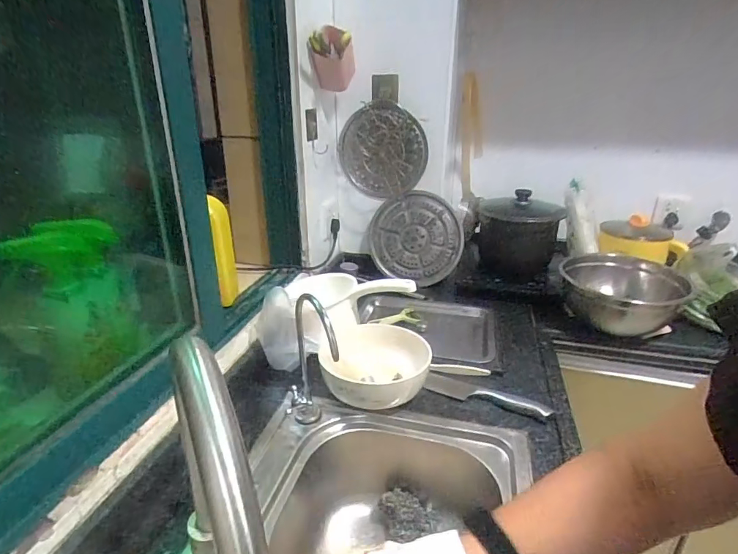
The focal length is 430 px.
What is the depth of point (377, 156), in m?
1.03
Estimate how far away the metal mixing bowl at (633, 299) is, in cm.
92.6
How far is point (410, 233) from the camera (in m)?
1.11
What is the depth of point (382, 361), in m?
0.68
